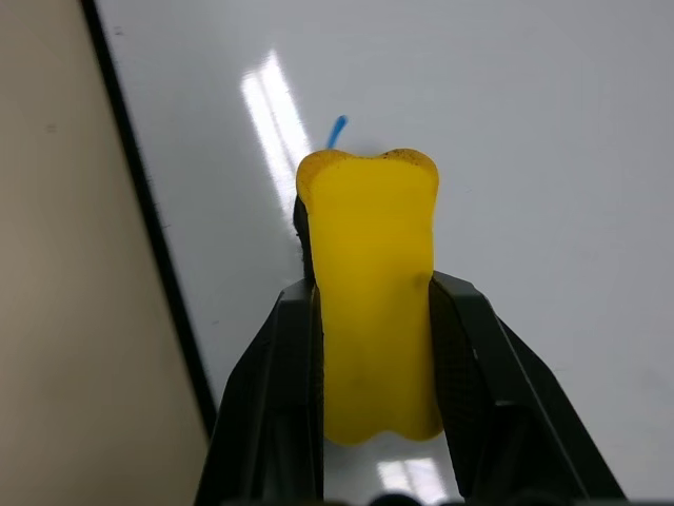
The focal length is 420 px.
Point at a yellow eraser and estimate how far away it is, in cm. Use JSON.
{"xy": [371, 206], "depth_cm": 9.7}
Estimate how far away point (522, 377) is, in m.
0.07
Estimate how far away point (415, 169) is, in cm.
10.1
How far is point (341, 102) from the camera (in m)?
0.12
